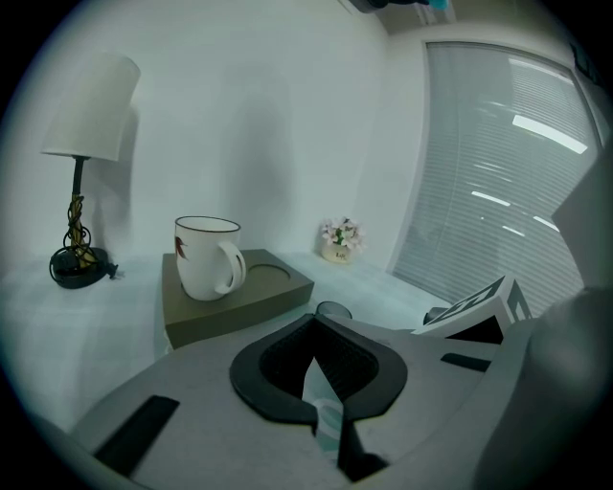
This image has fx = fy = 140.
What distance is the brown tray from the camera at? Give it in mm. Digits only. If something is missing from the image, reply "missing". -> 180
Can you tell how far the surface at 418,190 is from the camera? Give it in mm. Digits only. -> 540
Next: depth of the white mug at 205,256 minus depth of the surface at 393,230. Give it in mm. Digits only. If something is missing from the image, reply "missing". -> -493
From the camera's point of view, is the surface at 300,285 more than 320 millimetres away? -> No
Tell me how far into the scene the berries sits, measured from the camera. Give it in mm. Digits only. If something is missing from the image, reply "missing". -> missing
